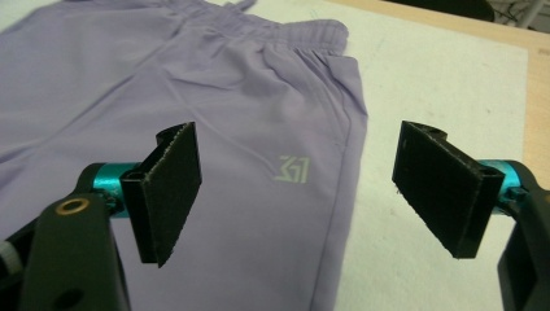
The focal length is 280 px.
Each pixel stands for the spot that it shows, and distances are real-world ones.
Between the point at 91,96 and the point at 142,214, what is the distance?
0.695 feet

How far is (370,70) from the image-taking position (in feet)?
0.821

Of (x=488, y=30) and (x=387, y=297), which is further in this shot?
(x=488, y=30)

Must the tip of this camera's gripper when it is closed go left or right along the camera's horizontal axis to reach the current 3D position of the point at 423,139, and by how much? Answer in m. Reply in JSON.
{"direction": "right", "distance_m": 0.041}

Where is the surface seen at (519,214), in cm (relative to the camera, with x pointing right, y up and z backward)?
(6.2, -1.5, -7.1)

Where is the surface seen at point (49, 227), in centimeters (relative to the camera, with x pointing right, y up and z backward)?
(-4.8, -1.6, -6.0)

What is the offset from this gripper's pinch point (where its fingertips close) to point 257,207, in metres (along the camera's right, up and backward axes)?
(-0.019, -0.025, -0.057)

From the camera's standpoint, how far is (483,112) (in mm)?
216

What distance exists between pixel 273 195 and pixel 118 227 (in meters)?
0.092

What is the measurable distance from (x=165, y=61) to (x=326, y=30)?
15.5 cm

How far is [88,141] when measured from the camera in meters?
0.204

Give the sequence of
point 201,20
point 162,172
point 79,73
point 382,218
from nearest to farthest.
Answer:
point 162,172
point 382,218
point 79,73
point 201,20

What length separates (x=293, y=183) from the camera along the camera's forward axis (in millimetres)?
179

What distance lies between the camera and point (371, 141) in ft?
0.654

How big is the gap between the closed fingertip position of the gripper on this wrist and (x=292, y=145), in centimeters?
8.7

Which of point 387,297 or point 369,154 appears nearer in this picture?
point 387,297

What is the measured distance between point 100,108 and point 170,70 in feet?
0.220

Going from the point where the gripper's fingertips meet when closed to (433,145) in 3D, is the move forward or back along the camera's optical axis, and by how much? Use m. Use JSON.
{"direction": "back", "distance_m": 0.024}

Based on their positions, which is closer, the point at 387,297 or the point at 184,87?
the point at 387,297

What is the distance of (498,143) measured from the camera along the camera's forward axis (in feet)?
0.646

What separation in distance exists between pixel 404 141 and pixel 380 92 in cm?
14.0

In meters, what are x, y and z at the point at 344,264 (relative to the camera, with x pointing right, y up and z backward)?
(0.037, -0.058, -0.148)

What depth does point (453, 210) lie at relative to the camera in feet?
0.266

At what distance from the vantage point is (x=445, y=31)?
291 millimetres

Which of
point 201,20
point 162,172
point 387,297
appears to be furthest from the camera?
point 201,20

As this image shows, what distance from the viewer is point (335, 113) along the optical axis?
21.7cm

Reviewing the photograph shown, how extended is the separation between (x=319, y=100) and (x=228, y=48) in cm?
11.3
